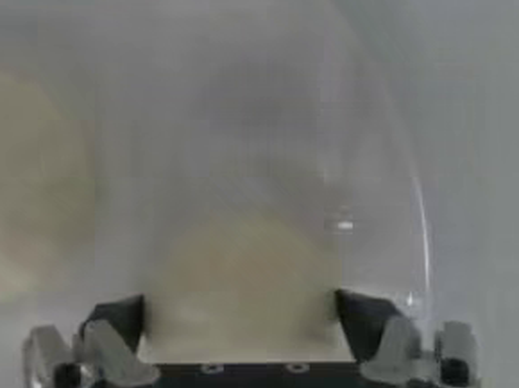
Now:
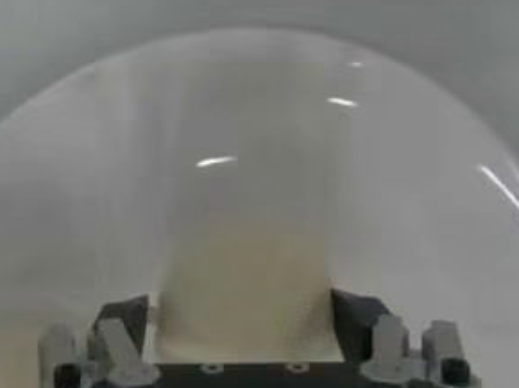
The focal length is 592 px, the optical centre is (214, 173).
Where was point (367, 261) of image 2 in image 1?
[176, 149]
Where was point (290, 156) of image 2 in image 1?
[79, 12]
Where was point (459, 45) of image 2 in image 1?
out of view
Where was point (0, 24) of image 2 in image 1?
out of view
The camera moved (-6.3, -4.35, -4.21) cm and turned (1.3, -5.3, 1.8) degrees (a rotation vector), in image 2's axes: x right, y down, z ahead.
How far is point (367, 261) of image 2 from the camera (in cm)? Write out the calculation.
In image 1: (176, 149)
Lens distortion: small
With the camera's turn undone = (176, 149) rotated by (-1.3, 5.3, -1.8) degrees = (230, 163)
Parallax in x = 230 − 367 = -137 px
Pixels from centre = 230 − 214 = 16 px
Depth = (focal length × move right − pixels from centre × move ahead) / parallax = (592 × (-6.3) − 16 × (-4.21)) / (-137) = (-3729.6 − (-67.36)) / (-137) = -3662.24 / (-137) = 26.7 cm
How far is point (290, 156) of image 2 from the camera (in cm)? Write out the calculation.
In image 1: (79, 12)
Lens distortion: small
With the camera's turn undone = (79, 12) rotated by (-1.3, 5.3, -1.8) degrees = (132, 32)
Parallax in x = 132 − 290 = -158 px
Pixels from centre = 132 − 214 = -82 px
Depth = (focal length × move right − pixels from centre × move ahead) / parallax = (592 × (-6.3) − (-82) × (-4.21)) / (-158) = (-3729.6 − 345.22) / (-158) = -4074.82 / (-158) = 25.8 cm
